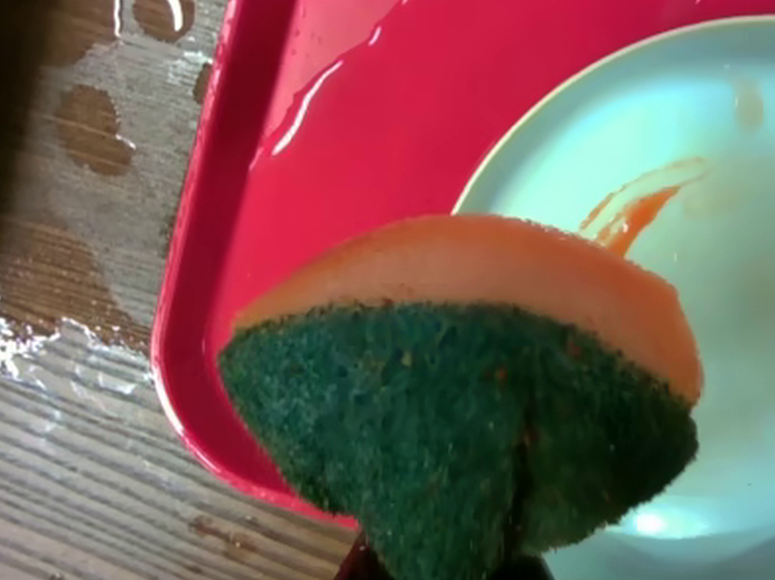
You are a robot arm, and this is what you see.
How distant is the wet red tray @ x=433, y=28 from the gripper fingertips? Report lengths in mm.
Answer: 148
